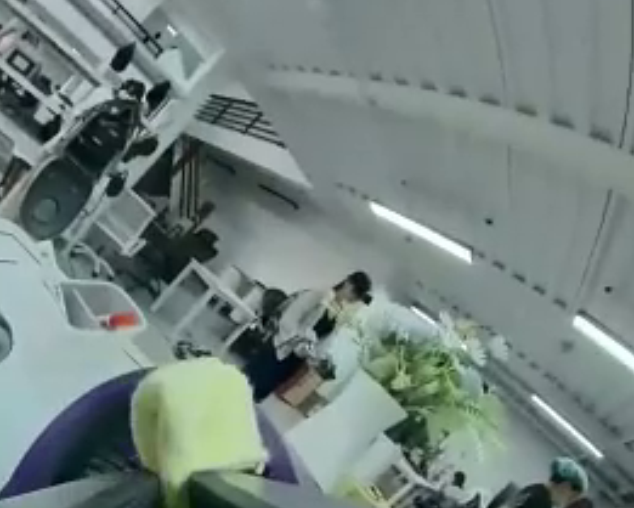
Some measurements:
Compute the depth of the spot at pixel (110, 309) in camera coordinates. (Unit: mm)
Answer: about 428 mm
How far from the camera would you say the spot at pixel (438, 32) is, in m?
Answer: about 2.211 m
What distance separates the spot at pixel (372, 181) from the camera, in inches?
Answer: about 176.8 in
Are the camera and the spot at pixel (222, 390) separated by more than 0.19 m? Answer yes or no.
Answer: no
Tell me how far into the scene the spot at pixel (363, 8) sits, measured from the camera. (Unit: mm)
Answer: about 2406 mm
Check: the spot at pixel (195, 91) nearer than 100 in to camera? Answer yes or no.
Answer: no
